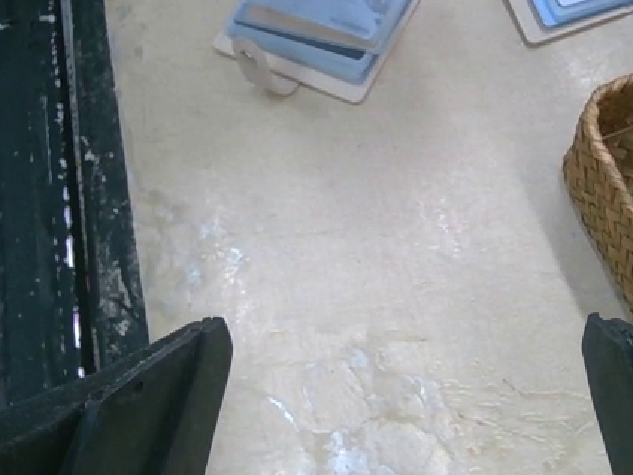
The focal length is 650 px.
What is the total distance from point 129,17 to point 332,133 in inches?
6.67

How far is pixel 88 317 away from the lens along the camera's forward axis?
0.374 m

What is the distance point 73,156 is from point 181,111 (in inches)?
2.80

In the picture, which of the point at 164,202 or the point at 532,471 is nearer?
the point at 532,471

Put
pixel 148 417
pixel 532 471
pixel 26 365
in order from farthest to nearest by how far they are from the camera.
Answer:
pixel 26 365
pixel 532 471
pixel 148 417

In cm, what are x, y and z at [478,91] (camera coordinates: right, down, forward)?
(9.0, -8.1, 34.8)

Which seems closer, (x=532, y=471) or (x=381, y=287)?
(x=532, y=471)

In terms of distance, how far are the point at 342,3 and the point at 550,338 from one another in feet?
0.731

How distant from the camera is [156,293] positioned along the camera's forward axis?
1.200 feet

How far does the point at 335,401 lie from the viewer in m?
0.320

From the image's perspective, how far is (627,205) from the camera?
245mm

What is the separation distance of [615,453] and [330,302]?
0.715 ft

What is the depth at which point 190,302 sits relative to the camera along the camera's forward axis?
0.358 meters

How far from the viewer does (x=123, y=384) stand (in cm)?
10.7

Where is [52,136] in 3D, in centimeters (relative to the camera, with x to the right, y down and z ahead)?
(-15.7, -6.1, 41.4)

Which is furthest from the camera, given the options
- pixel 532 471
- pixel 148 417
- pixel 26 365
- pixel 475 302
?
pixel 26 365

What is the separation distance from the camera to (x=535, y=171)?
0.325 meters

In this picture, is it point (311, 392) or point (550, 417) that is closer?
point (550, 417)

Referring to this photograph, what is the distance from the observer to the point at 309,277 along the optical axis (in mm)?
343

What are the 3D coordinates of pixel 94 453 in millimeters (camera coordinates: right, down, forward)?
(-29, 29, 94)

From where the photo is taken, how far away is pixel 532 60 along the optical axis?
0.345 metres

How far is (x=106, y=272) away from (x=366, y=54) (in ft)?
0.618

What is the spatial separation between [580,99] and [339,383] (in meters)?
0.195
